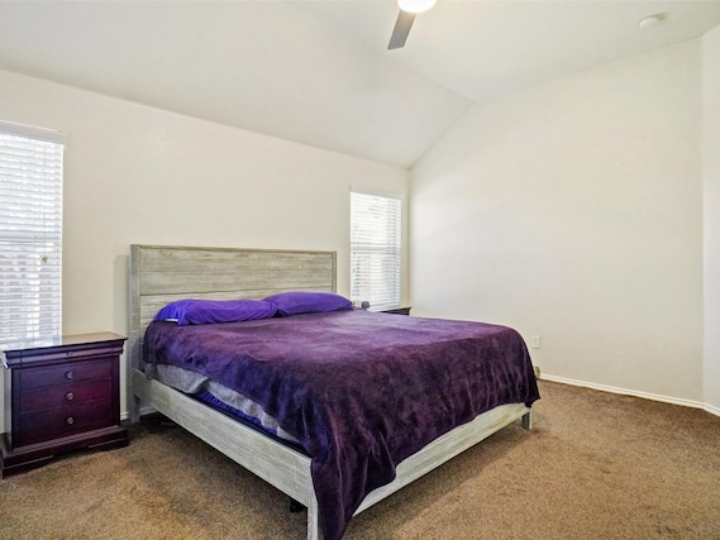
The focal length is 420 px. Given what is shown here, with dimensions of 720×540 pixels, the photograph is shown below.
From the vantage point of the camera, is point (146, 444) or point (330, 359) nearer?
point (330, 359)

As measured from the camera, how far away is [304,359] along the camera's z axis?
183cm

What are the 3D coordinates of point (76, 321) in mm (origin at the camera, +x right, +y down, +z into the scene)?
(-1895, 347, 2780)

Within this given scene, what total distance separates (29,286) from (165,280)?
794mm

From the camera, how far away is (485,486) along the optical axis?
6.96ft

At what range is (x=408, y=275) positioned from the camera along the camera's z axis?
531cm

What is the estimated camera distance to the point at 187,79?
3.01 meters

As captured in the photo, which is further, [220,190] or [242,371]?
[220,190]

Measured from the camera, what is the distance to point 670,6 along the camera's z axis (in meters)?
2.90

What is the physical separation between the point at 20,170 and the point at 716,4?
15.4 feet

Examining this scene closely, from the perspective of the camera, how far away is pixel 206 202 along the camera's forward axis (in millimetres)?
3439

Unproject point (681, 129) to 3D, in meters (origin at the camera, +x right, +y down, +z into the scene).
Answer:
(2.57, -1.12, 3.36)

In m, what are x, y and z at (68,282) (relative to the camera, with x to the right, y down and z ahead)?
(-1.93, 0.08, 2.75)

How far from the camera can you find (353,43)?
3345mm

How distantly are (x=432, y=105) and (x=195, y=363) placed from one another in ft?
11.4

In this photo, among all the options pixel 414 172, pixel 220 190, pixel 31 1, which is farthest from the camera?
pixel 414 172

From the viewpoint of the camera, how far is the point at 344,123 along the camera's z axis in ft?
13.4

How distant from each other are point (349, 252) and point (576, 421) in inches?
105

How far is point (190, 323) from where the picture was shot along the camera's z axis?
281 cm

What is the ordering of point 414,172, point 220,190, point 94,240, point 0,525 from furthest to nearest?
1. point 414,172
2. point 220,190
3. point 94,240
4. point 0,525

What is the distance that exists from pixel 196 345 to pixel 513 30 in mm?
3237

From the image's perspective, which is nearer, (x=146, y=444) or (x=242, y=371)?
(x=242, y=371)

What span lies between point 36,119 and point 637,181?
178 inches
